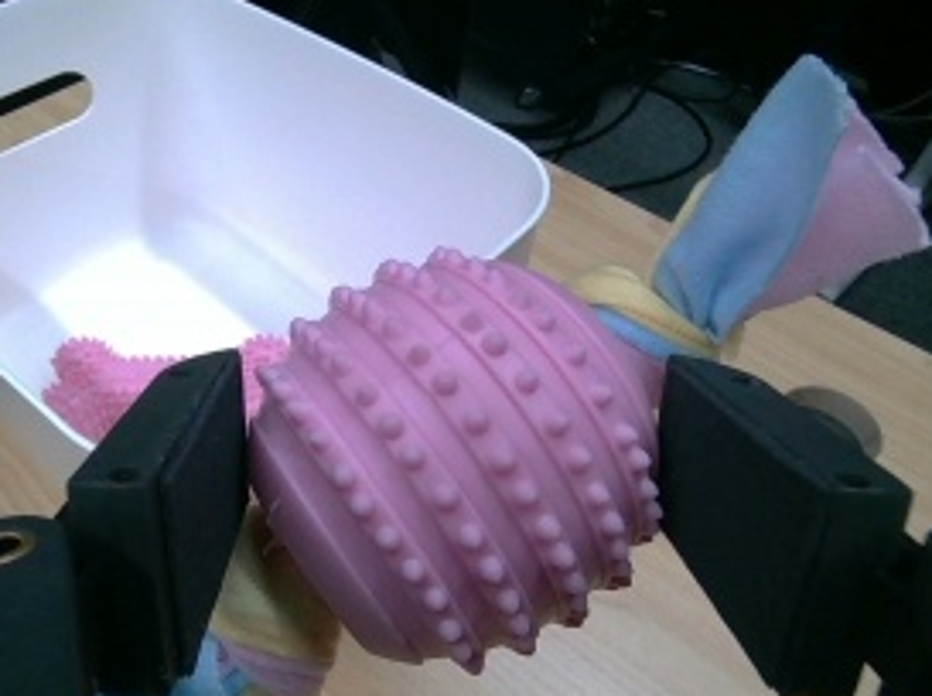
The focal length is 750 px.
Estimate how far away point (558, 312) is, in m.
0.093
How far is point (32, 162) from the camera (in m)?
0.367
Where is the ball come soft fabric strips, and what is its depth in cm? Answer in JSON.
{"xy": [786, 196], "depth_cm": 9.2}
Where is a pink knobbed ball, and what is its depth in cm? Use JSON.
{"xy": [459, 452], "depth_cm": 8.4}
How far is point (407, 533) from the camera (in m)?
0.084
